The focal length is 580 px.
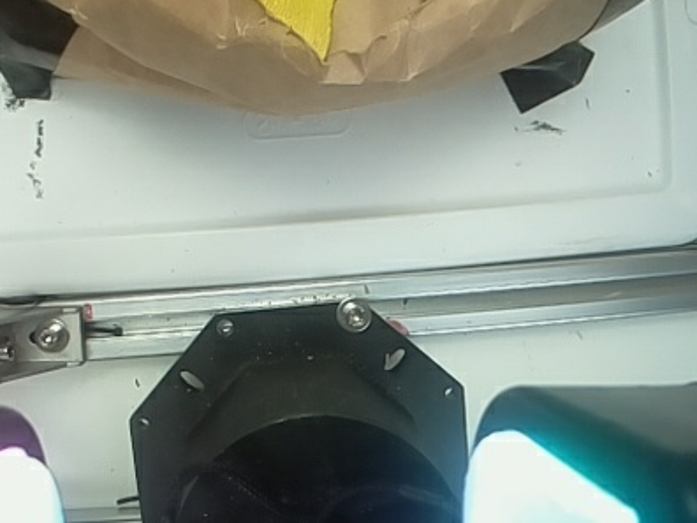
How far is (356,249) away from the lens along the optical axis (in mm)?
297

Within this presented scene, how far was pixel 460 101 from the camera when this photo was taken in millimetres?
303

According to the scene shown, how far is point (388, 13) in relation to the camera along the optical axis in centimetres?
27.9

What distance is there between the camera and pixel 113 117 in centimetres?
27.5

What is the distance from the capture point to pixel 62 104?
0.271m

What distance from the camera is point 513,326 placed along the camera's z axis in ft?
1.037

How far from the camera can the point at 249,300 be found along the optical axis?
0.951ft

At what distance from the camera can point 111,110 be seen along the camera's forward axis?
275mm

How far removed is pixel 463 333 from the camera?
1.021 ft
